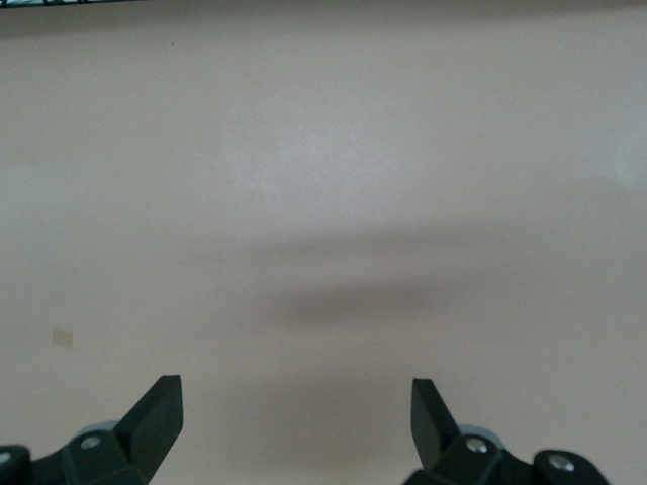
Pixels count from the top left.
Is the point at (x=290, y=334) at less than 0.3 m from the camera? no
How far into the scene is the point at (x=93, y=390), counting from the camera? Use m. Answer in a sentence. Seen from the camera, the point at (x=93, y=390) lies at a depth of 0.584 m.
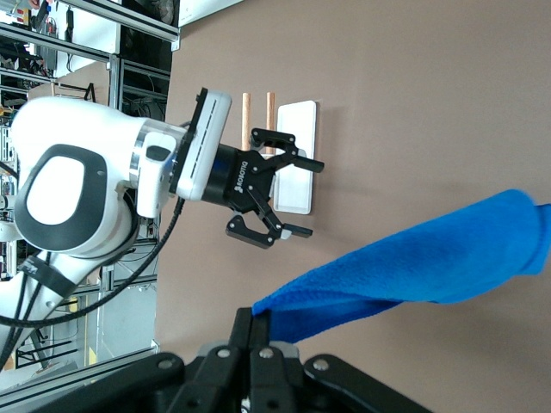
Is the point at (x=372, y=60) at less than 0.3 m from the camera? no
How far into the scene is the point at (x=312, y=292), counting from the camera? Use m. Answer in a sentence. Seen from the camera, the point at (x=312, y=292) lies at a depth of 0.159 m.
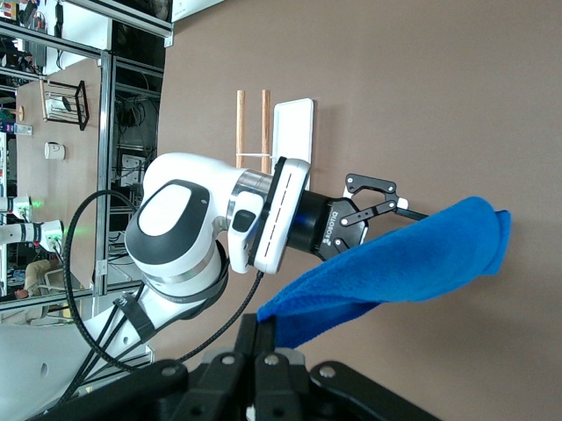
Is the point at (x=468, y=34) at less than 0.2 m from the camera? no
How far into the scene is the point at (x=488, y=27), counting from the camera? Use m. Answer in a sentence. Seen from the camera, the point at (x=488, y=27) lies at a depth of 0.477 m.
